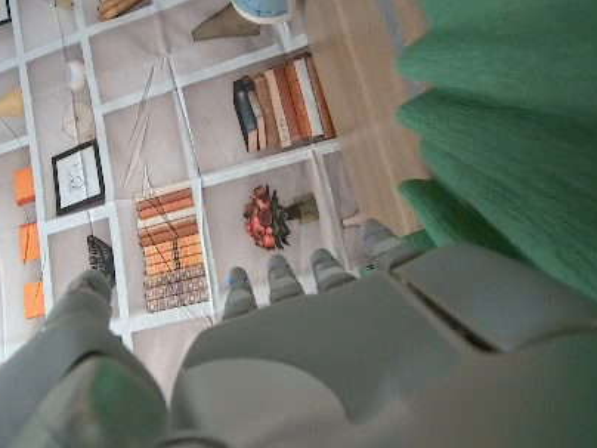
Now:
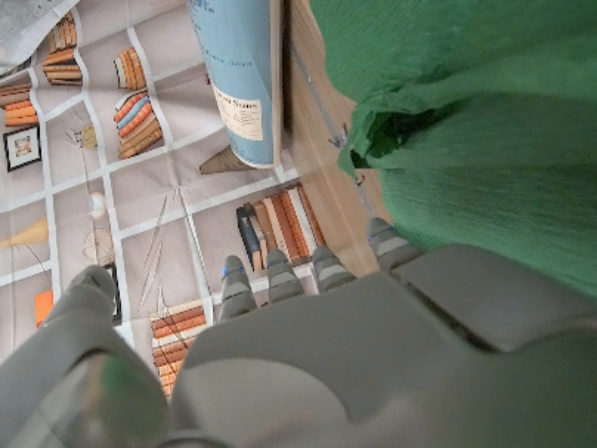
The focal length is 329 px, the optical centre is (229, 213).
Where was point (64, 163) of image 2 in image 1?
[37, 25]
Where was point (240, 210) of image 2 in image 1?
[237, 84]
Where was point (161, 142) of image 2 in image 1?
[148, 1]
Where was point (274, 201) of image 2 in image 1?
[277, 73]
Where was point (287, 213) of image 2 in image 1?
[291, 87]
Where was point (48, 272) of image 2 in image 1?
[25, 148]
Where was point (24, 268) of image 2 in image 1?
[0, 143]
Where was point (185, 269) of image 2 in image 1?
[173, 149]
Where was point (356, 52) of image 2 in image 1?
out of view
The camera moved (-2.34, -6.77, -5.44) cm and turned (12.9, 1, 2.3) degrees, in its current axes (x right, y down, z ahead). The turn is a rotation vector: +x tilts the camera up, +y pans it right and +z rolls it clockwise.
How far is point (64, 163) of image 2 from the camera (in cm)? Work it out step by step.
In image 1: (37, 25)
Lens distortion: small, but non-square pixels can throw off triangulation
Estimated depth ≈ 77.0 cm
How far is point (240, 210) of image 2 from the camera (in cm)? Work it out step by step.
In image 1: (237, 84)
Lens distortion: small, but non-square pixels can throw off triangulation
Estimated depth ≈ 64.6 cm
